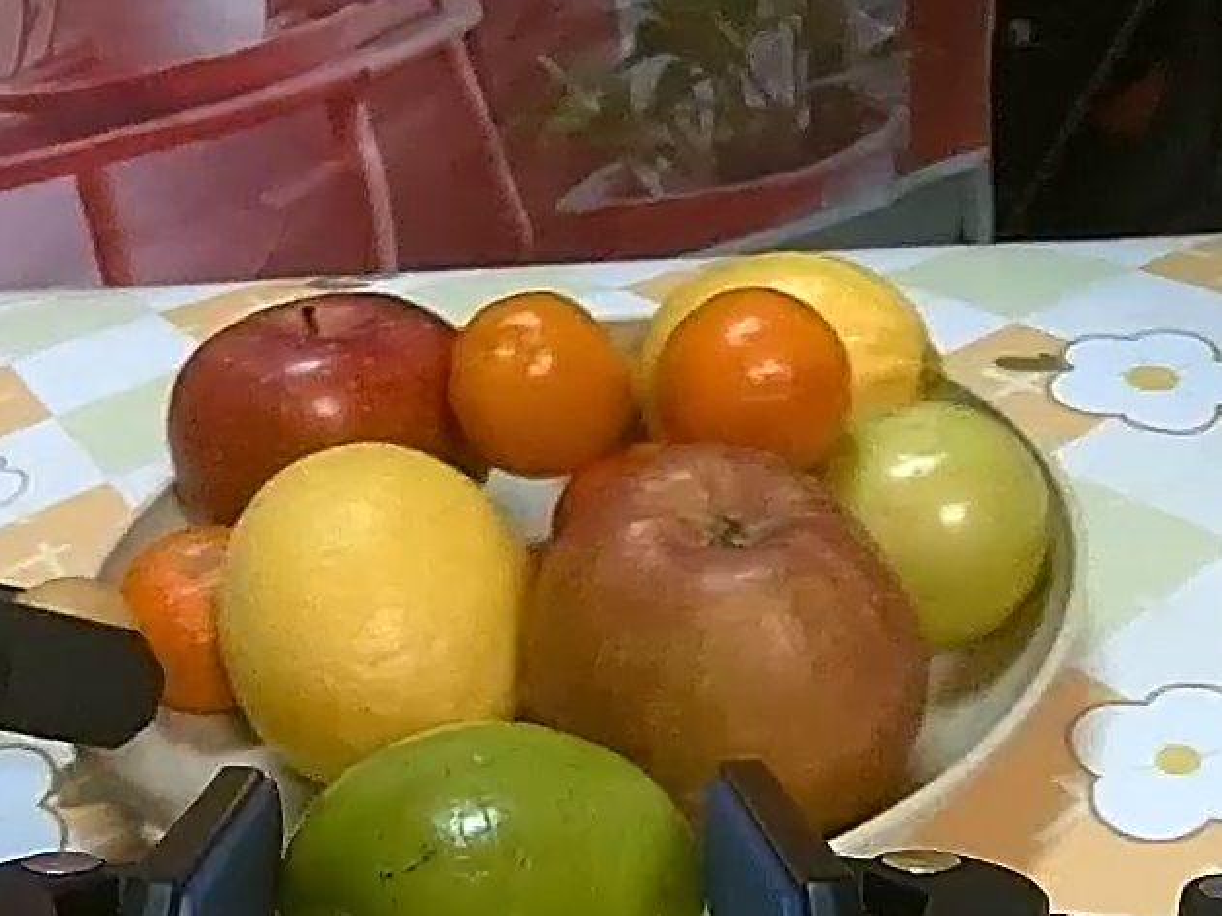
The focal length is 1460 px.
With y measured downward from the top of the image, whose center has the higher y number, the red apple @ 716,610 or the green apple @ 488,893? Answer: the green apple
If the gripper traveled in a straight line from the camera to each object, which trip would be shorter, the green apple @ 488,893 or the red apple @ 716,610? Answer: the green apple
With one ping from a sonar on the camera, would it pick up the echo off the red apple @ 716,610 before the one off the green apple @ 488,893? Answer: no
